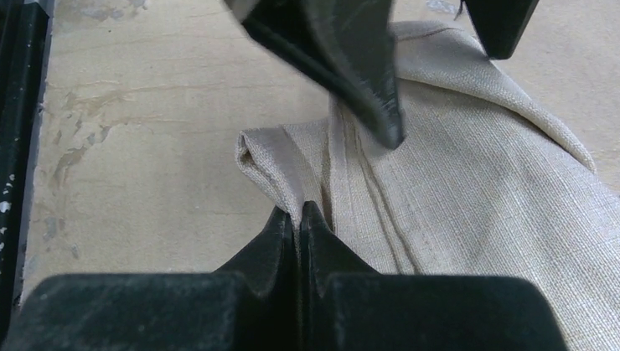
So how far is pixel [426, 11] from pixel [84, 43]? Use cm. 22.0 cm
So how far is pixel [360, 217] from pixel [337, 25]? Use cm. 9.4 cm
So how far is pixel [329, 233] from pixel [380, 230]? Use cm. 5.1 cm
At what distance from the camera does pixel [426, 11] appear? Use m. 0.220 m
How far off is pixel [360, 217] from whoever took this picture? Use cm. 15.4 cm
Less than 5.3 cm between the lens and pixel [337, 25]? No
